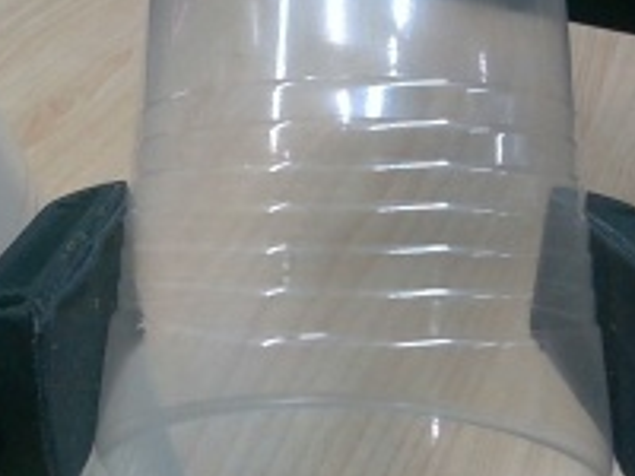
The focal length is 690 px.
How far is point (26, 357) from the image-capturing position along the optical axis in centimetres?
6.9

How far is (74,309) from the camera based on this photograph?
7.7 cm

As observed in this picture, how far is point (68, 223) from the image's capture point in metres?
0.09

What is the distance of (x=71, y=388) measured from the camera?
7.8 centimetres

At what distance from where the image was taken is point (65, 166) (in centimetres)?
30.7

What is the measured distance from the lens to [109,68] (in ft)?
1.20

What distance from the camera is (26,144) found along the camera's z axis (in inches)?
12.53

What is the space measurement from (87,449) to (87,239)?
0.03m

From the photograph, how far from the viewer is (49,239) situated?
0.279 ft

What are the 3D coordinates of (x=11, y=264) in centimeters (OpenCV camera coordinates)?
(-3.6, 0.3, 7.9)

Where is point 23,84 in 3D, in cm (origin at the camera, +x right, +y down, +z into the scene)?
(-15.6, -8.2, 35.4)

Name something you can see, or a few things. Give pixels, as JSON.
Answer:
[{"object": "cup", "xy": [363, 179]}]
